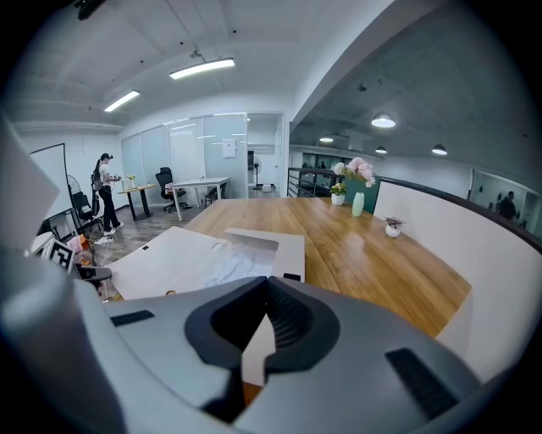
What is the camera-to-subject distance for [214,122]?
8.809 feet

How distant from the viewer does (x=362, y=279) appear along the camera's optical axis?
0.251 meters

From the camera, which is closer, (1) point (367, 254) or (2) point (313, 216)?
(1) point (367, 254)

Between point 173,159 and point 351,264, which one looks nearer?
point 351,264

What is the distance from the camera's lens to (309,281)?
26.5 cm

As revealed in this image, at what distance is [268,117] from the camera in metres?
3.129

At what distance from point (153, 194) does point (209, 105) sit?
305.6cm

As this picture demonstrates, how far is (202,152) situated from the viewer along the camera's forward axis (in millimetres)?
2917

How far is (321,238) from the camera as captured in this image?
0.435m

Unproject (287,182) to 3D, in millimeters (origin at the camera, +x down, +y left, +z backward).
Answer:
(-842, -491, -3359)

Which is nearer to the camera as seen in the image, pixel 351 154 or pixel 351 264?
pixel 351 264

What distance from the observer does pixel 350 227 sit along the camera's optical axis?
0.503 metres

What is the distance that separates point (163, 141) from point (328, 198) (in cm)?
430.6

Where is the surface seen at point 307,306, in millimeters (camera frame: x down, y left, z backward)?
(52, -22, -61)

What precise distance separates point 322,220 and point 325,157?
5.587m

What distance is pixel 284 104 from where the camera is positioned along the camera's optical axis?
2.573 m

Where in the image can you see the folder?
(203,253)

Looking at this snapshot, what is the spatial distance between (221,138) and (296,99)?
2004mm
